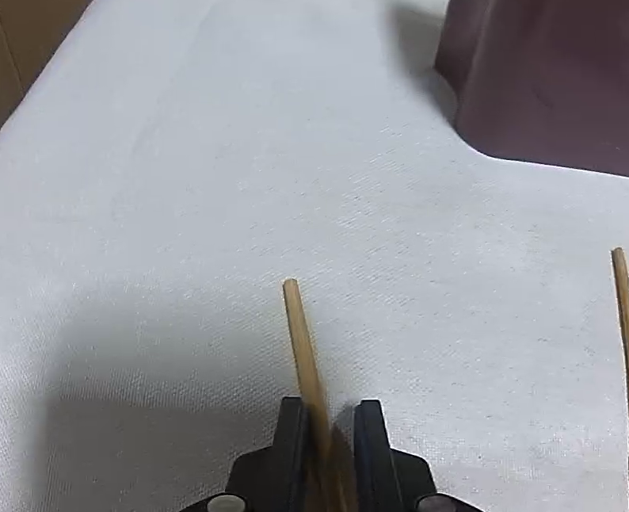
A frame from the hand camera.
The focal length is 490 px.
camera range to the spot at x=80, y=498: 4 in
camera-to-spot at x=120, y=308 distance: 6 in
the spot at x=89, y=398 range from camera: 5 in
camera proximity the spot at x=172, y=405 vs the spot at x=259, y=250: the spot at x=172, y=405
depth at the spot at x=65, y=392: 5 in
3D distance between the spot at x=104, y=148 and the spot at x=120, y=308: 3 in
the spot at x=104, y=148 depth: 7 in
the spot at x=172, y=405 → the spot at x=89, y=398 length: 1 in
